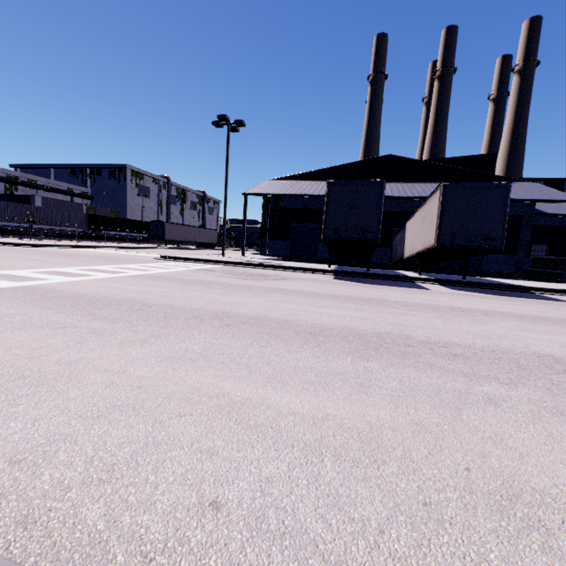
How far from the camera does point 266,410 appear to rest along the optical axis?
2.19 metres

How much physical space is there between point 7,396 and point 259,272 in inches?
458

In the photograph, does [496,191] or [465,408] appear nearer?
[465,408]

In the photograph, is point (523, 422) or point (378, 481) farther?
point (523, 422)

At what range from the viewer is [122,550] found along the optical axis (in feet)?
3.76

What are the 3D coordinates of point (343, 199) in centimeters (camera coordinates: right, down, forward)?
(282, -389, 1316)

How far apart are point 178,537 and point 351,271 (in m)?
14.7

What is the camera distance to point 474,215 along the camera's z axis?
12.1m

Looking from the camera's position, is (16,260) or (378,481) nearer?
(378,481)

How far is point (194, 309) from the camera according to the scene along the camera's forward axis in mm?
5348

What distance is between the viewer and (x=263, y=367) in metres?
2.97

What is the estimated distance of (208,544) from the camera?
3.91ft

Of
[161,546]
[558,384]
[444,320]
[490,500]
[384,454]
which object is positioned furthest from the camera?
[444,320]

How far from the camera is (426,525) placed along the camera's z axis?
1.34 meters

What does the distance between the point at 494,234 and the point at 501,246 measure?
1.82 feet

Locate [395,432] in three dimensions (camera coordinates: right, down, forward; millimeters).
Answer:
(812, 1073, 2037)

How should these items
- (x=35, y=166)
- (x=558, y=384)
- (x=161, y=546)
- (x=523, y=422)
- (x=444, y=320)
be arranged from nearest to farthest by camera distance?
(x=161, y=546), (x=523, y=422), (x=558, y=384), (x=444, y=320), (x=35, y=166)

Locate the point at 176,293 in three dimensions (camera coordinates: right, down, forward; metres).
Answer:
(-2.58, 0.25, 6.85)

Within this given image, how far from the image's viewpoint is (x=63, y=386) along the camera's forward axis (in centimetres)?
234

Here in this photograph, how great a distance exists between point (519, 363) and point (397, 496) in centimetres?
322

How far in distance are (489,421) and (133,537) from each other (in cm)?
251

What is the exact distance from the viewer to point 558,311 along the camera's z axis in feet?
26.5

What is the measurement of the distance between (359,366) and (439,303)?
19.8ft
